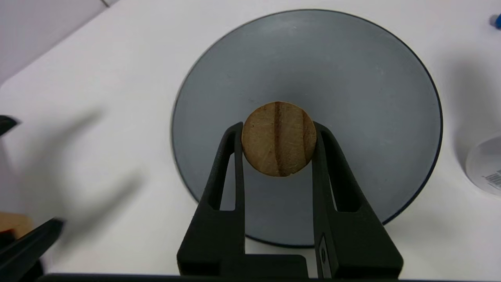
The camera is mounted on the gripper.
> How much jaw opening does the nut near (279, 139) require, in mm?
35mm.
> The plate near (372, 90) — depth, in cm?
23.7cm.
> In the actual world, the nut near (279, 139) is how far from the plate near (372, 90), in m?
0.161m.
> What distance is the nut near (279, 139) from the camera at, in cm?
12.0cm.
